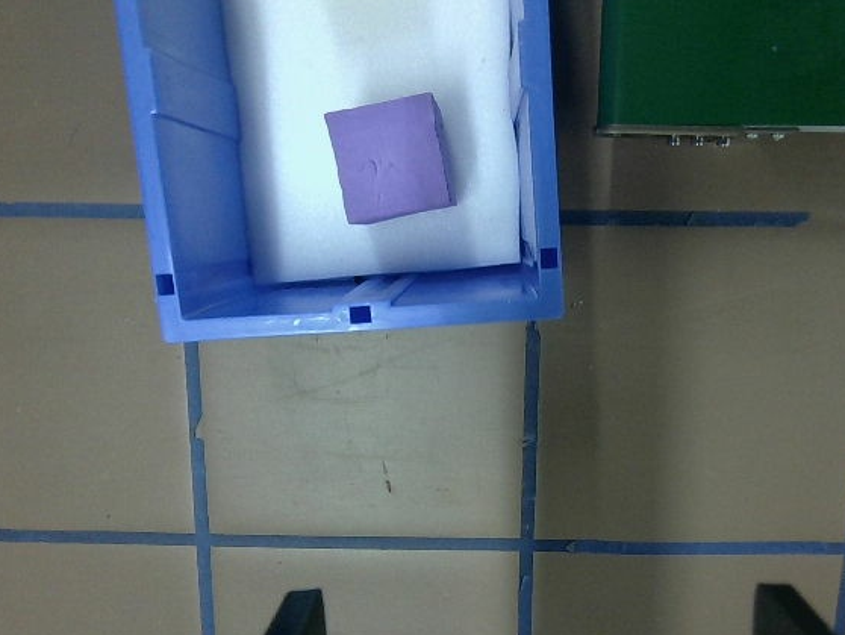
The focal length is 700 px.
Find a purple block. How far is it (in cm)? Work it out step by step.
Pixel: (391, 156)
Endpoints: (379, 102), (403, 216)
Apparent size = √((403 − 379)² + (216 − 102)²) = 116 px
Physical size ≈ 6.4 cm
Distance from the camera = focal length × physical size ÷ apparent size = 700 × 6.4 ÷ 116 = 38.6 cm
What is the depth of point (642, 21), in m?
0.379
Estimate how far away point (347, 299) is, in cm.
37.0
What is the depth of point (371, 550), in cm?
52.7
